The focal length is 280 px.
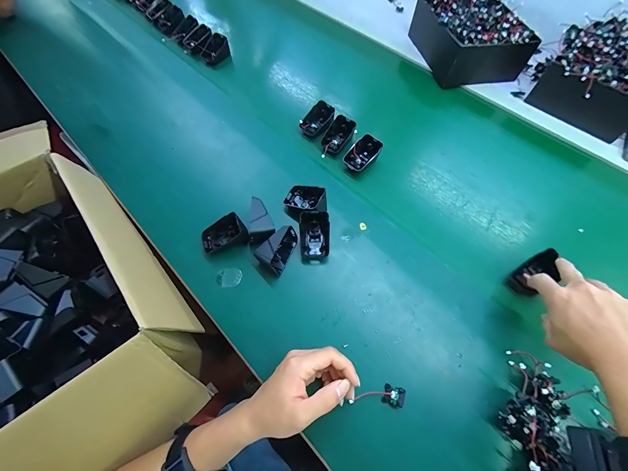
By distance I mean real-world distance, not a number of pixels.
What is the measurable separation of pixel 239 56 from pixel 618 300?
147.3 cm

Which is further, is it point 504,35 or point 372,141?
point 504,35

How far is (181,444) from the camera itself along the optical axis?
0.325 m

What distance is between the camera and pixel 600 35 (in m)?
0.545

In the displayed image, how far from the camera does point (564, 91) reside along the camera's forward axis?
0.526 m

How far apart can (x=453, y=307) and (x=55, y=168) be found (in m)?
0.656

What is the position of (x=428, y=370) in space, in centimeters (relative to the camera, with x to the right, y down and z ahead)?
(14.5, 17.1, 35.7)

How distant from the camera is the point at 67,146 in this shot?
851 millimetres

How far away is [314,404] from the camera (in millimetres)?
287

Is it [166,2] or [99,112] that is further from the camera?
[99,112]

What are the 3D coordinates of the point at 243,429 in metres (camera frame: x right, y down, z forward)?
(-0.075, 0.205, 0.296)

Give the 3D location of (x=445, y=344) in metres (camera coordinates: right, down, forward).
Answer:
(0.173, 0.143, 0.370)

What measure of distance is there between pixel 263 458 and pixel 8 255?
1.627 feet

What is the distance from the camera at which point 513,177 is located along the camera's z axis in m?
0.797

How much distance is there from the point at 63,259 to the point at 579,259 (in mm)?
1186

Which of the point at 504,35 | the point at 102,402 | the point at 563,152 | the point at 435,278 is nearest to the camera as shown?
the point at 102,402

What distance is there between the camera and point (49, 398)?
0.935 ft

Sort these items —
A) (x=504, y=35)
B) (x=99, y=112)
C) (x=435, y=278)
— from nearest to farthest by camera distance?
(x=435, y=278) → (x=504, y=35) → (x=99, y=112)

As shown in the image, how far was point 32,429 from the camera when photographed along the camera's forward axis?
285mm

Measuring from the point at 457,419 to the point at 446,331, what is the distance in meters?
0.099

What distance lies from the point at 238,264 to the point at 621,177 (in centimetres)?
86.3

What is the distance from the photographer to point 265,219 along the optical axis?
1.396 feet

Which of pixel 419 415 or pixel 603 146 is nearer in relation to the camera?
pixel 419 415
